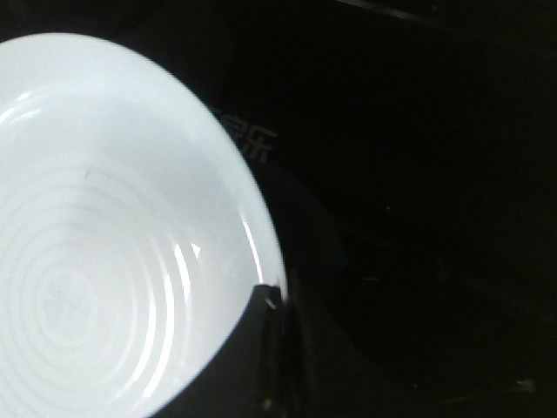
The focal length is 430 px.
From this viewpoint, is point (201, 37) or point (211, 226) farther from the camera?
point (201, 37)

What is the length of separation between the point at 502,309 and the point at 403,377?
43 mm

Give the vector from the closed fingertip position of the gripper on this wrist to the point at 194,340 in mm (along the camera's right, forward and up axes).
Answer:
(-29, 21, -13)

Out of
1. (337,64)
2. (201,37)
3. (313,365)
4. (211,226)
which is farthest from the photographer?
(201,37)

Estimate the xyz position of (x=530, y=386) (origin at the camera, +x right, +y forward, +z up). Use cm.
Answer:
(8.8, 14.9, -6.5)

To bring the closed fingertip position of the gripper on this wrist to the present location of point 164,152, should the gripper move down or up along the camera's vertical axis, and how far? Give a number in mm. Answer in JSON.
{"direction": "up", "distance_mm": 47}

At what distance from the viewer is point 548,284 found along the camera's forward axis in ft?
0.499

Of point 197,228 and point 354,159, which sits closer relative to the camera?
point 197,228

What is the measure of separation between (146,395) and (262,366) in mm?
82

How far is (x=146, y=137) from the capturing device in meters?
0.141

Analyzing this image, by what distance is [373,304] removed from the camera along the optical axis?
0.550ft

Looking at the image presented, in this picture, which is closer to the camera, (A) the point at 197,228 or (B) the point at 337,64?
(A) the point at 197,228

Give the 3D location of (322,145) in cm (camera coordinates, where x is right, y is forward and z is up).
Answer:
(2.0, 18.2, 2.3)

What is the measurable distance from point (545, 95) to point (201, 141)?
12.8cm

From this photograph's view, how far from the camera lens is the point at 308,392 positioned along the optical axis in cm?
6.7

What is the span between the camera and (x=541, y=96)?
0.161m

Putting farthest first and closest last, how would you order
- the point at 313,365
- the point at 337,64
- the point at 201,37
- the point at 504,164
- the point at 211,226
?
the point at 201,37 > the point at 337,64 > the point at 504,164 > the point at 211,226 > the point at 313,365

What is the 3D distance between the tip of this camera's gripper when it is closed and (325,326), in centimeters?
3.0

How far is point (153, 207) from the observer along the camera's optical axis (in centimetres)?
14.6

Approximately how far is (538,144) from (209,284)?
0.424ft

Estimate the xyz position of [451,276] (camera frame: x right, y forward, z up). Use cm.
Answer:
(6.6, 16.1, -2.9)

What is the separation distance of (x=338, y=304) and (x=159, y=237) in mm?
75

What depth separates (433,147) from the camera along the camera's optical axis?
169 mm

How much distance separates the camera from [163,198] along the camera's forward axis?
14.5cm

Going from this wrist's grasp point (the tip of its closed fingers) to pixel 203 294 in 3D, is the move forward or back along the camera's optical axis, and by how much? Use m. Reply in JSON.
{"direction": "forward", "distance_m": 0.022}

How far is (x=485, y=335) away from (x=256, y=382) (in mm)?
117

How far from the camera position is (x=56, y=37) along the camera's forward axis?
138 mm
